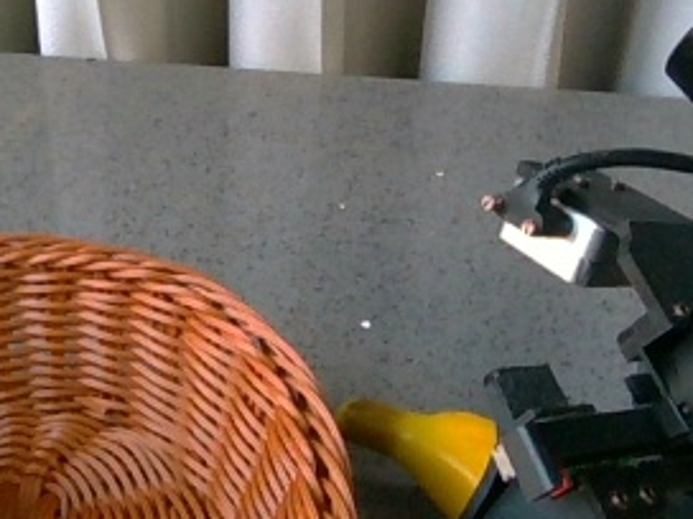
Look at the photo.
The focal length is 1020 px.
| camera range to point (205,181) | 22.0 inches |
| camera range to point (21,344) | 15.5 inches |
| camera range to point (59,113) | 23.8 inches |
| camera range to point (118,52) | 25.8 inches |
